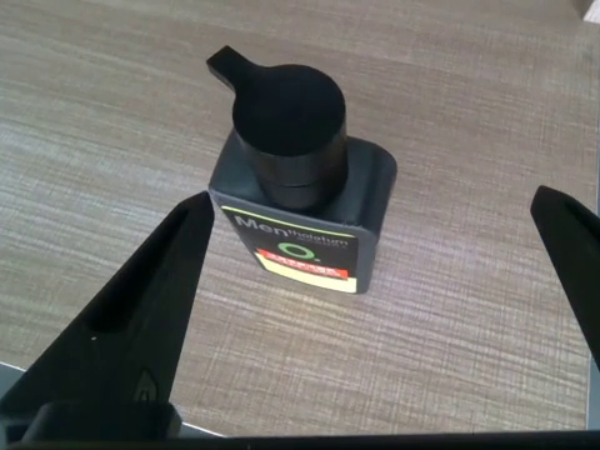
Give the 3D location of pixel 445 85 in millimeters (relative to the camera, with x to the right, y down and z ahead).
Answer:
(99, -96, 269)

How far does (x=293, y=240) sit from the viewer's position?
0.161 meters

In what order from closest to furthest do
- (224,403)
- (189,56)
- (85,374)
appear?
(85,374) < (224,403) < (189,56)

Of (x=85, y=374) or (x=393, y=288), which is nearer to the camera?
(x=85, y=374)

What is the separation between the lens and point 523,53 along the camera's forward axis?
0.274 metres

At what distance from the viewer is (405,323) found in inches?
8.76

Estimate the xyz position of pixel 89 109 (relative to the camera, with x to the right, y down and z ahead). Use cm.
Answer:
(-14.1, -7.7, 28.2)

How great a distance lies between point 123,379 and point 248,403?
0.161 meters

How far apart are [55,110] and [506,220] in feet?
0.991

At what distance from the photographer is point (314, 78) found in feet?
0.377

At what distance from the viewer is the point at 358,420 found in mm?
208

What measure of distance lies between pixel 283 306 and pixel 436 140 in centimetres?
14.4

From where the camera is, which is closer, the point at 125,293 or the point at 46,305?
the point at 125,293

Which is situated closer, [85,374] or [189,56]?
[85,374]

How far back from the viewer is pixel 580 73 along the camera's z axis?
0.267 meters

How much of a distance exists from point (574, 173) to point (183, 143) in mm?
254

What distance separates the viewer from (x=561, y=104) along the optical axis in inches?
10.19

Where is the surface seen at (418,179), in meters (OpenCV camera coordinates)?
(0.074, -0.029, 0.249)

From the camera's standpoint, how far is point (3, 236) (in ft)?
0.862

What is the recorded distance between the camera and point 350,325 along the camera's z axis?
0.740 ft

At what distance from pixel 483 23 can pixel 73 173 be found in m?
0.302

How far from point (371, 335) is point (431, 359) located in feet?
0.114

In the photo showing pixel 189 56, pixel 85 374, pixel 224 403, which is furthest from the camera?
pixel 189 56
